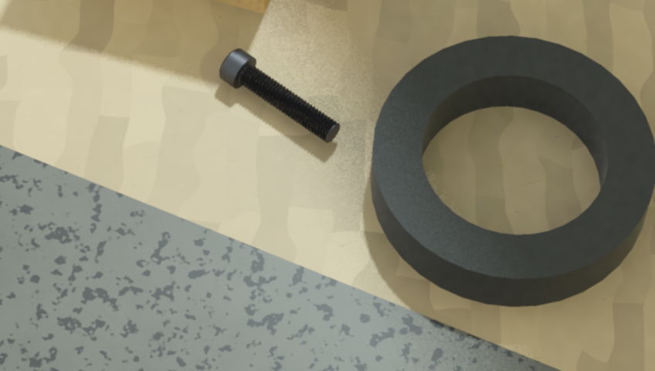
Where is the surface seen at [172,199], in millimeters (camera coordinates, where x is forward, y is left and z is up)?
(877, 64, -6)

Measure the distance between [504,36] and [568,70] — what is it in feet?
0.102

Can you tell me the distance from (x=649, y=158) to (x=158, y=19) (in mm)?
222

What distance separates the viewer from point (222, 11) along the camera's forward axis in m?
0.926

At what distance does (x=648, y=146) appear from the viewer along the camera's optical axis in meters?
0.867

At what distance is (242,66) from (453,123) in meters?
0.092

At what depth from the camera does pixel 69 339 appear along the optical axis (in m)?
0.843

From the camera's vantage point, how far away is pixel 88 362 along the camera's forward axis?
0.838 meters

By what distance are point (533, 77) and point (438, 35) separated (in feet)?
0.190

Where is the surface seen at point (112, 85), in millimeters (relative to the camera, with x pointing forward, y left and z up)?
(905, 92, 43)

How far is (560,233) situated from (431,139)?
7.9cm

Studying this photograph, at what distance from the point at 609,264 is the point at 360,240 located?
10.2cm

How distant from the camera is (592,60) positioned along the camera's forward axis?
0.888m

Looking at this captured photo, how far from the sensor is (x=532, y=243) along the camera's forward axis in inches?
33.17

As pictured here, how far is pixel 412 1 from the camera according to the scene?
3.053 feet

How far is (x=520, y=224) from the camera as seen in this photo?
2.869ft

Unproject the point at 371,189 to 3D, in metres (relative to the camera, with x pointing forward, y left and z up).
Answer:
(0.876, -0.018, -0.002)

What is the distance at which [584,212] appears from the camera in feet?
2.790
